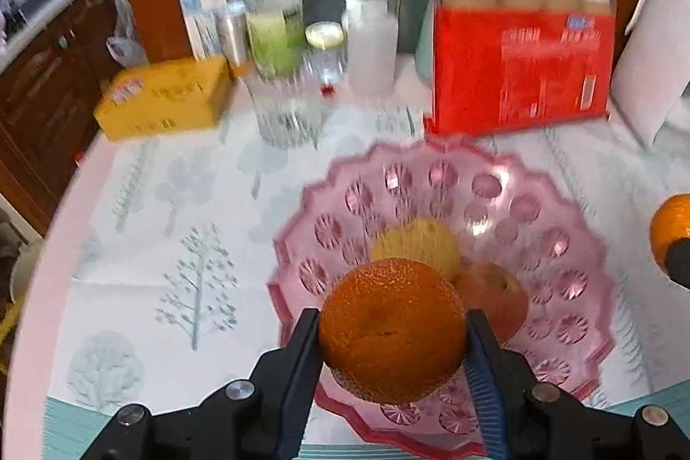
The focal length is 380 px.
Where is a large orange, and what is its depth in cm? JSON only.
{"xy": [390, 333], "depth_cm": 9.7}
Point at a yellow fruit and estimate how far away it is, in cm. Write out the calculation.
Location: (425, 241)
Endpoints: (380, 234), (460, 254)
Span in pixels = sqrt((460 - 380)^2 + (254 - 234)^2) = 82 px
Physical span ≈ 6.5 cm
Depth = focal length * physical span / span in pixels = 380 * 6.5 / 82 = 30.1 cm
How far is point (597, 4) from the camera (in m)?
0.38
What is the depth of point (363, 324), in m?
0.10
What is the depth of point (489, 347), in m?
0.09
